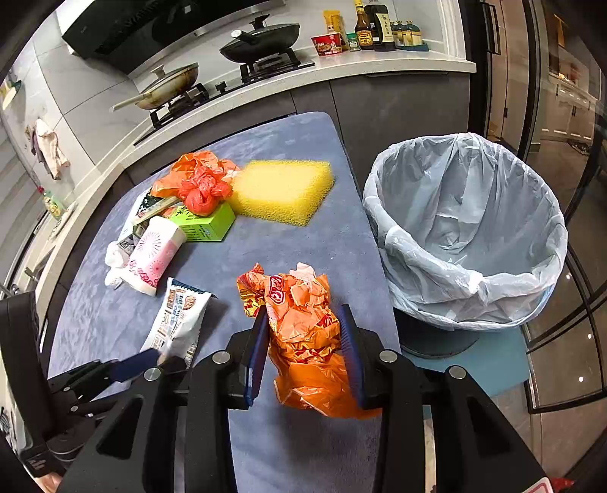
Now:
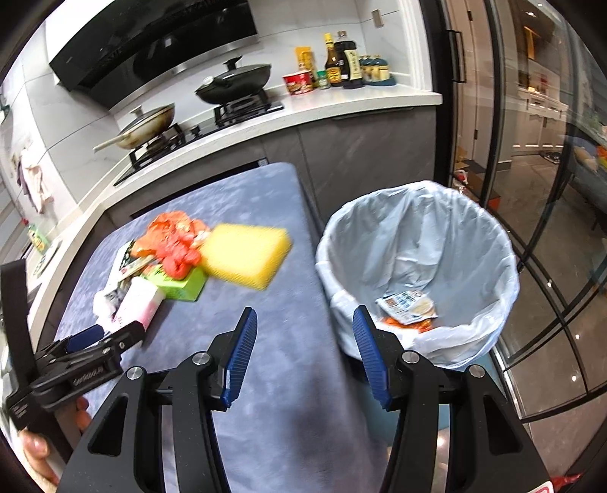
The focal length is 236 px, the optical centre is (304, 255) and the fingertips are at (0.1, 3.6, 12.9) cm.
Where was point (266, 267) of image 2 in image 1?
[307, 201]
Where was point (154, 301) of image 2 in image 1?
[173, 241]
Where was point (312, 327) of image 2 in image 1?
[364, 265]
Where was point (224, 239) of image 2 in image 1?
[257, 174]
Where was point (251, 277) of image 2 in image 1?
[289, 212]
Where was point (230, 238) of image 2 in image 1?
[265, 172]
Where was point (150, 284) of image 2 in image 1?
[169, 222]
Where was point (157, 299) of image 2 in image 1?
[177, 240]
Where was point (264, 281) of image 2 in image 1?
[304, 217]
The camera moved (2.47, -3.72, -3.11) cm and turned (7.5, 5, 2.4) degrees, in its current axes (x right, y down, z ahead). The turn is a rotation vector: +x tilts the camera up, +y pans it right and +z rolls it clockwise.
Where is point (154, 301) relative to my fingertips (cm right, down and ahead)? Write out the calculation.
Same point in image 1: (173, 241)
Lens distortion: too large to triangulate
Depth ≈ 24.9 cm
Right of the camera ≈ -19.0 cm
Down from the camera ≈ 5.8 cm
Offset = (right, down, depth) - fingertips = (-19.0, 5.8, 24.9) - (0.1, 3.6, 12.9) = (-19.1, 2.2, 12.0) cm
Is that point where the fingertips would close? no
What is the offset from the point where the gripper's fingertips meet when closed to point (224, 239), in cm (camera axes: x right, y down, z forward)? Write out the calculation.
Same point in image 1: (257, 174)
Lens distortion: too large to triangulate
Depth ≈ 29.8 cm
Right of the camera ≈ -10.7 cm
Down from the camera ≈ -2.0 cm
Offset = (right, down, depth) - fingertips = (-10.7, -2.0, 29.8) - (0.1, 3.6, 12.9) = (-10.8, -5.6, 16.9) cm
Is that point where the fingertips would close? no
